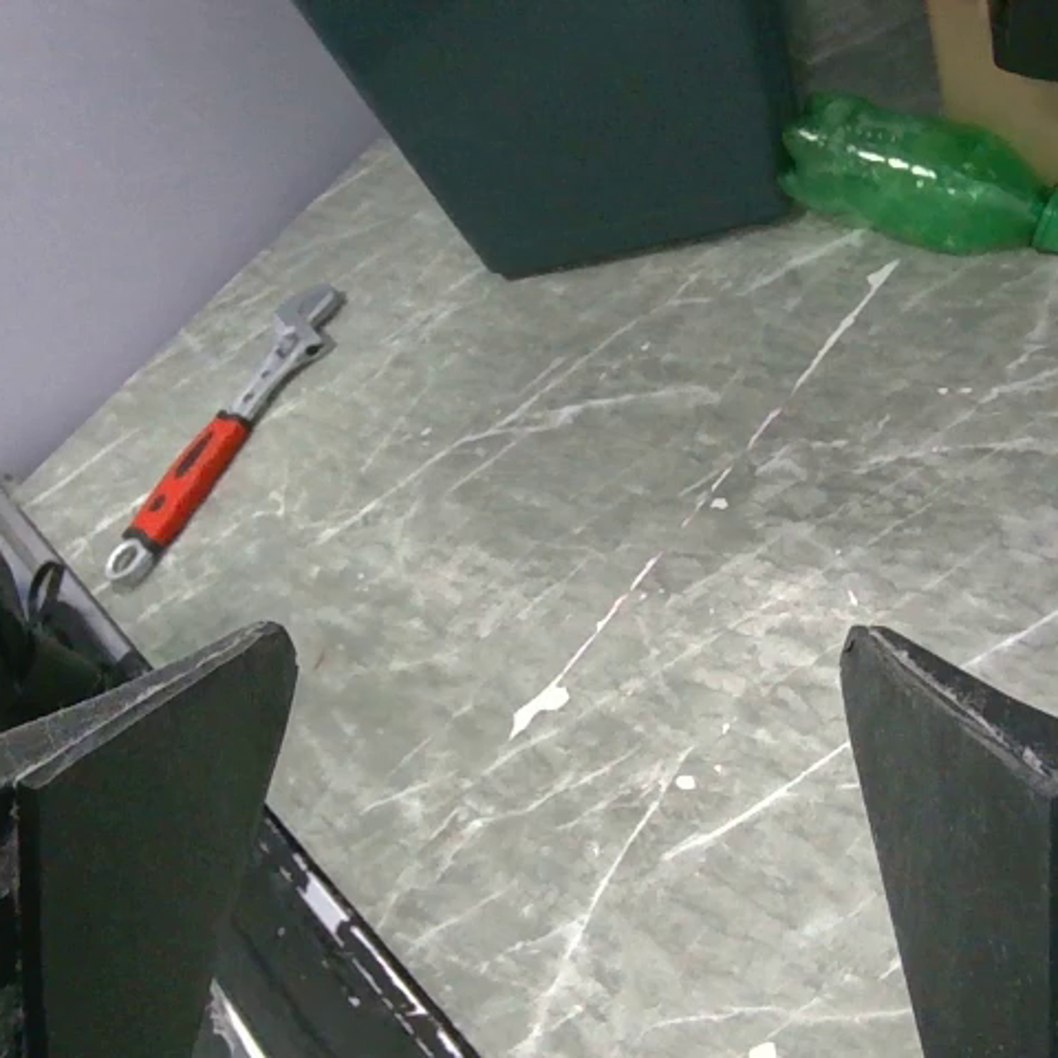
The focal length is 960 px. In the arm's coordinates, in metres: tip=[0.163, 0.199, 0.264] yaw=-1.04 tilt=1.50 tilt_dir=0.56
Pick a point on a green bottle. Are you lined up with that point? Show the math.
Green bottle: pixel (929, 177)
Going straight down, the gripper lands at: (857, 968)
Gap right in the picture ~ 0.100 m
Gap up in the picture ~ 0.361 m
Picture right, in the arm's axes = (cos(yaw), sin(yaw)) = (cos(-1.04), sin(-1.04)) = (0.506, -0.862)
Picture up, in the arm's axes = (-sin(yaw), cos(yaw)) = (0.862, 0.506)
Move = gap right * picture right + gap up * picture up = 0.100 * (0.506, -0.862) + 0.361 * (0.862, 0.506) = (0.362, 0.096) m
New position = tip + move = (0.163, 0.199) + (0.362, 0.096) = (0.525, 0.295) m
Distance to move = sqrt(0.362**2 + 0.096**2) = 0.375 m
Lined up (within 0.02 m)? 0.375 >= 0.02, so no
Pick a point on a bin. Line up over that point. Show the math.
Bin: pixel (578, 100)
Going straight down, the gripper lands at: (857, 968)
Gap right in the picture ~ -0.064 m
Gap up in the picture ~ 0.411 m
Picture right, in the arm's axes = (cos(yaw), sin(yaw)) = (cos(-1.04), sin(-1.04)) = (0.506, -0.862)
Picture up, in the arm's axes = (-sin(yaw), cos(yaw)) = (0.862, 0.506)
Move = gap right * picture right + gap up * picture up = -0.064 * (0.506, -0.862) + 0.411 * (0.862, 0.506) = (0.322, 0.263) m
New position = tip + move = (0.163, 0.199) + (0.322, 0.263) = (0.485, 0.462) m
Distance to move = sqrt(0.322**2 + 0.263**2) = 0.416 m
Lined up already (within 0.02 m)? 0.416 >= 0.02, so no
